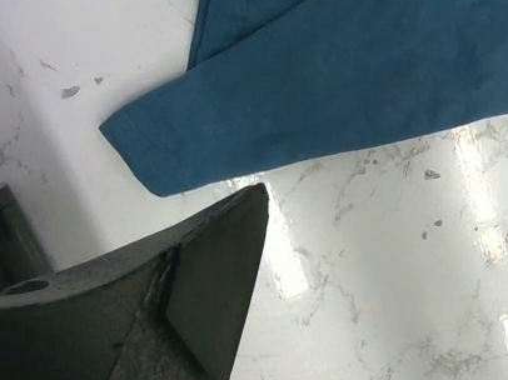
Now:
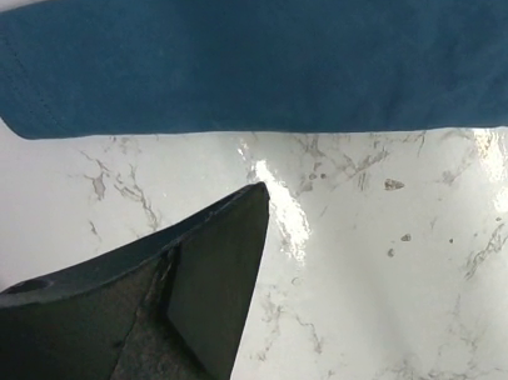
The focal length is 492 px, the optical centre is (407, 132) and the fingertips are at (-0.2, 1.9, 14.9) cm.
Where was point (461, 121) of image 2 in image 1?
[492, 112]
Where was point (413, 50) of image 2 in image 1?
[442, 63]
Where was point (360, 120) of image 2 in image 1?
[411, 128]
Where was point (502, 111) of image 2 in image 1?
out of view
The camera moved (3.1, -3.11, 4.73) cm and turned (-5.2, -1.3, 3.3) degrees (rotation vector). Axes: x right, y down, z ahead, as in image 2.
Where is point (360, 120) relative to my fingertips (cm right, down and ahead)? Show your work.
Match in image 1: (411, 128)
Lens distortion: small
Corrected for the turn = (411, 128) rotated by (5.2, 1.3, -3.3) degrees = (421, 83)
Disparity in x = 421 - 360 = 61 px
Pixels from centre = 421 - 407 = 14 px
Depth = (focal length * move right - pixels from centre * move ahead) / disparity = (492 * 3.1 - 14 * 4.73) / 61 = (1525.2 - 66.22) / 61 = 1458.98 / 61 = 23.9 cm
Right of the camera = (x - centre x) * depth / focal length = (360 - 407) * 23.9 / 492 = -2.3 cm
Down from the camera = (y - centre y) * depth / focal length = (120 - 132) * 23.9 / 492 = -0.6 cm
Offset = (right, down, depth) - fingertips = (-2.3, -0.6, 23.9) - (-0.2, 1.9, 14.9) = (-2.1, -2.5, 9.0) cm
Is that point where the fingertips would close? no
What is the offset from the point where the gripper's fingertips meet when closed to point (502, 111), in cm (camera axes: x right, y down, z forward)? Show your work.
Match in image 1: out of view, so can't triangulate
Depth by eye: about 24.8 cm
Right of the camera = (x - centre x) * depth / focal length = (502 - 407) * 24.8 / 492 = 4.8 cm
Down from the camera = (y - centre y) * depth / focal length = (111 - 132) * 24.8 / 492 = -1.1 cm
Offset = (right, down, depth) - fingertips = (4.8, -1.1, 24.8) - (-0.2, 1.9, 14.9) = (5.0, -3.0, 9.9) cm
Is that point where the fingertips would close? no
